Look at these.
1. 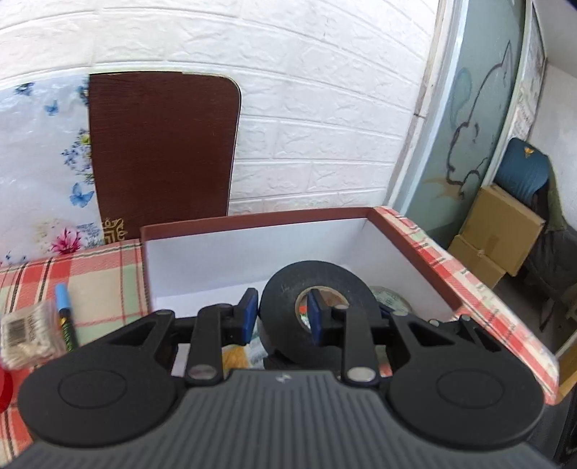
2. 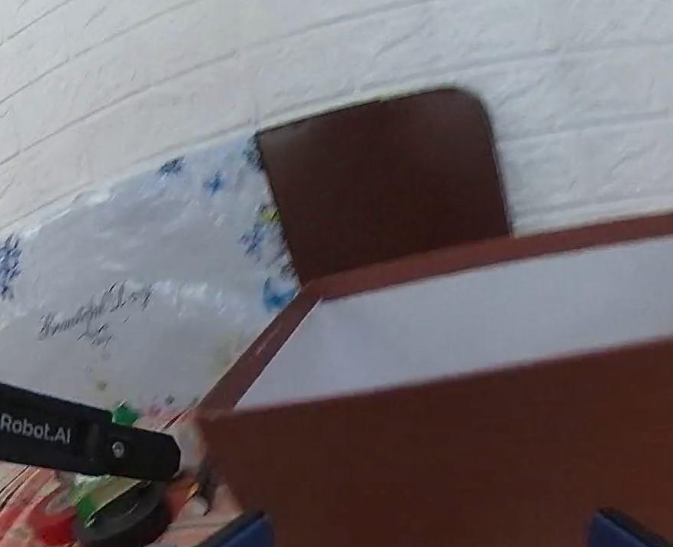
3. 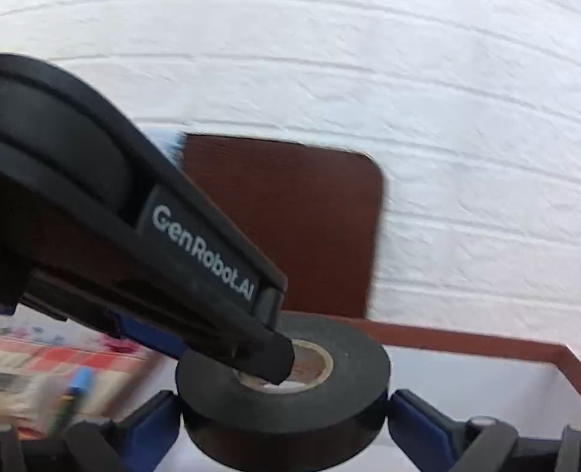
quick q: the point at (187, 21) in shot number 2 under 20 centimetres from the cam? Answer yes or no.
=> no
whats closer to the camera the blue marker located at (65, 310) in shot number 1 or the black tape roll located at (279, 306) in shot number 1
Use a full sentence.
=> Looking at the blue marker located at (65, 310) in shot number 1 and the black tape roll located at (279, 306) in shot number 1, the camera sits closer to the black tape roll.
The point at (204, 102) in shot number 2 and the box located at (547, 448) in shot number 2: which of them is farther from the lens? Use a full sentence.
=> Looking at the point at (204, 102) in shot number 2 and the box located at (547, 448) in shot number 2, the one further back is the point at (204, 102) in shot number 2.
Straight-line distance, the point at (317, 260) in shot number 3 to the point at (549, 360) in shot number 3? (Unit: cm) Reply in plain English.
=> Straight-line distance, the point at (317, 260) in shot number 3 to the point at (549, 360) in shot number 3: 23.9 centimetres.
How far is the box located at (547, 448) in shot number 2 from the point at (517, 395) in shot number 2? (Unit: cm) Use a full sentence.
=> As the crow flies, the box located at (547, 448) in shot number 2 to the point at (517, 395) in shot number 2 is 2.5 centimetres.
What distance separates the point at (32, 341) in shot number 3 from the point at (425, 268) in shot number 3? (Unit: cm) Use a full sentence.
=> The straight-line distance between the point at (32, 341) in shot number 3 and the point at (425, 268) in shot number 3 is 44.3 centimetres.
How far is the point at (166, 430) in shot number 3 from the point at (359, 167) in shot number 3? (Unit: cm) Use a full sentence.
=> Measured point to point, the point at (166, 430) in shot number 3 and the point at (359, 167) in shot number 3 are 35.9 centimetres apart.
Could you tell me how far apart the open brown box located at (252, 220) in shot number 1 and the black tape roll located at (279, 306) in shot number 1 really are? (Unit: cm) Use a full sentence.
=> Measured point to point, the open brown box located at (252, 220) in shot number 1 and the black tape roll located at (279, 306) in shot number 1 are 14.5 centimetres apart.
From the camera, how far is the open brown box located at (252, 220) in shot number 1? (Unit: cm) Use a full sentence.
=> Judging by eye, the open brown box located at (252, 220) in shot number 1 is 26.5 centimetres from the camera.
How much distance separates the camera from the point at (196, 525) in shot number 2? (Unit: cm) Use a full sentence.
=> The point at (196, 525) in shot number 2 appears at a camera distance of 32.4 centimetres.
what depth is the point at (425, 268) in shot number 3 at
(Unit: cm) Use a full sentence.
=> The camera is separated from the point at (425, 268) in shot number 3 by 46.3 centimetres.
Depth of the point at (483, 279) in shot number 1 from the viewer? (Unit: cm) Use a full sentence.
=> From where the picture was taken, the point at (483, 279) in shot number 1 is about 94.7 centimetres away.
